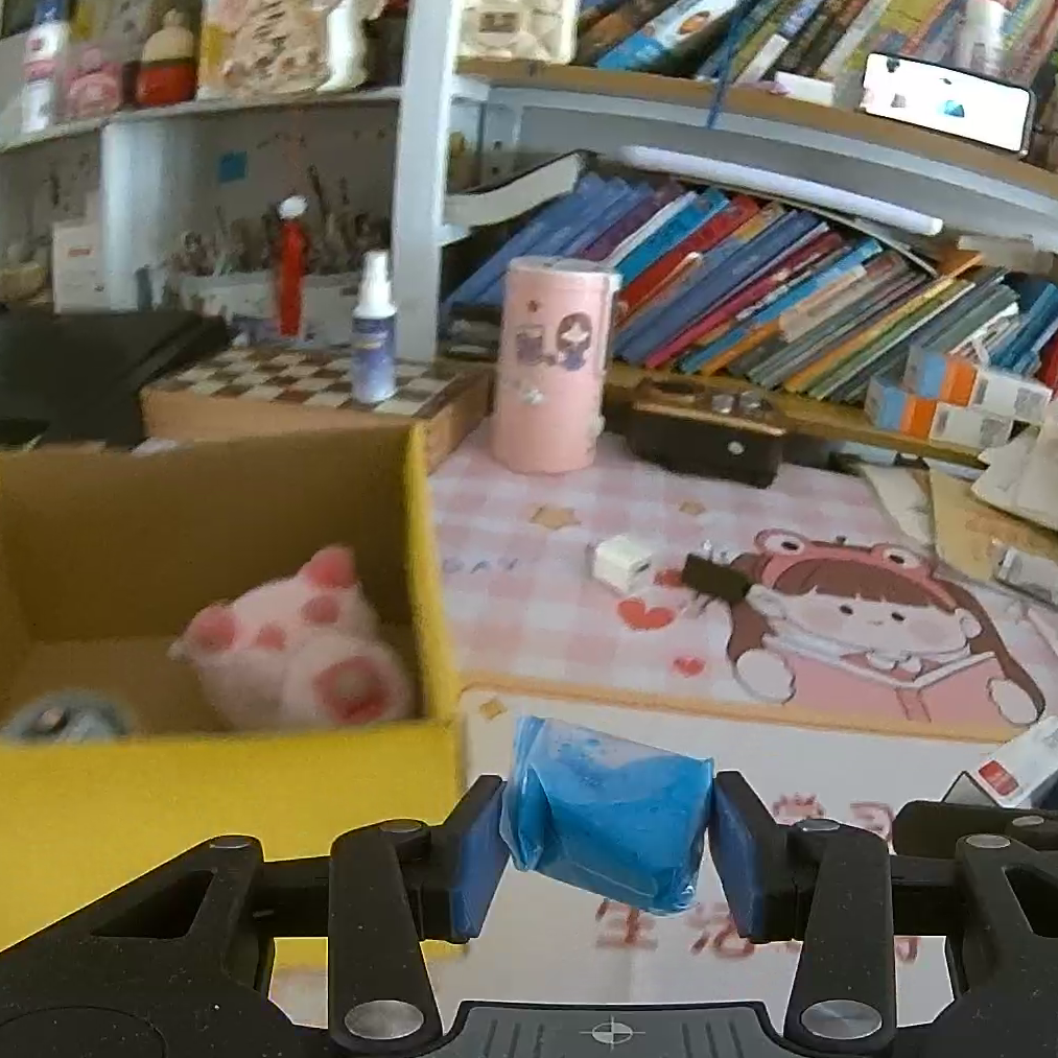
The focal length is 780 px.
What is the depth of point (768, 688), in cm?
41.0
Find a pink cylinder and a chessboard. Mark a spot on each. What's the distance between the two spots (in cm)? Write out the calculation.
Pink cylinder: at (557, 309), depth ≈ 53.2 cm
Chessboard: at (278, 390), depth ≈ 57.9 cm
Offset in the image plane ≈ 23.7 cm
Depth offset = 57.9 - 53.2 = 4.7 cm
Distance = √(offset in the image plane² + depth offset²) = √(23.7² + 4.7²) = 24.2 cm
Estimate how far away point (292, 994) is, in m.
0.23
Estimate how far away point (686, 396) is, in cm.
62.6
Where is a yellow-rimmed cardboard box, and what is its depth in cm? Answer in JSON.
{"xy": [57, 568], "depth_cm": 33.3}
